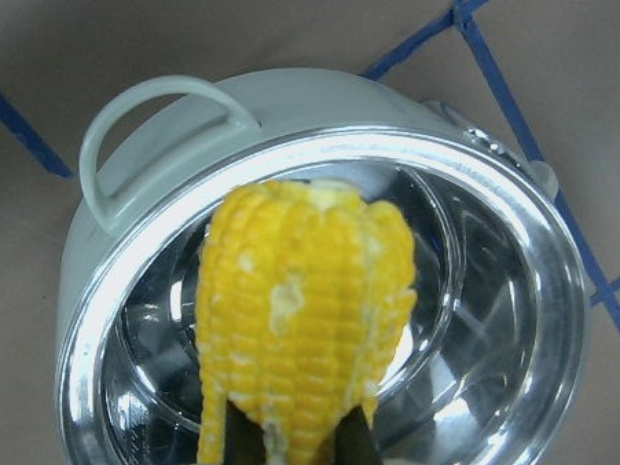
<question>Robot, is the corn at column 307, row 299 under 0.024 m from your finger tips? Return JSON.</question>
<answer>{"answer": false}</answer>
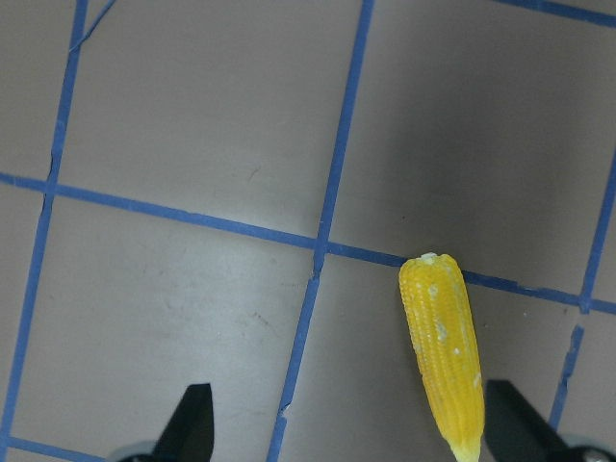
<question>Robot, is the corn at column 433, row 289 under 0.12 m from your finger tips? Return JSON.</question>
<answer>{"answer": false}</answer>
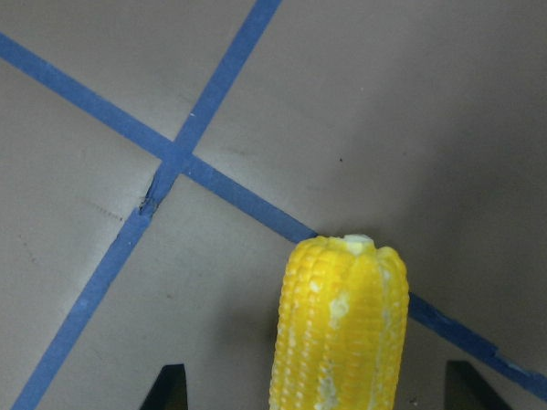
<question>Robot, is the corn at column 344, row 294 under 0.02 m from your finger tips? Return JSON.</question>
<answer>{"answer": false}</answer>
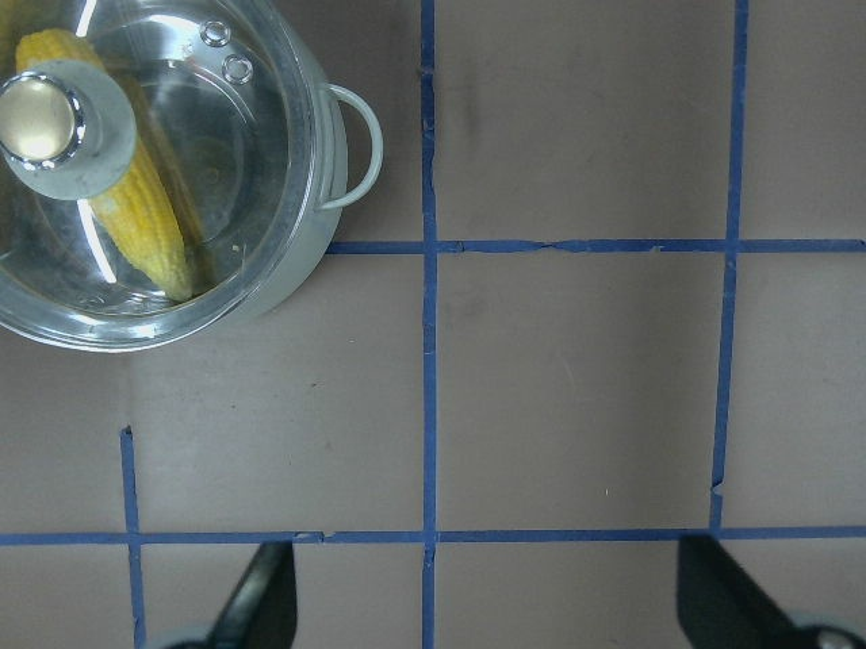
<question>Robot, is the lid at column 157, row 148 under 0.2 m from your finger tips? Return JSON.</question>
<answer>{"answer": false}</answer>
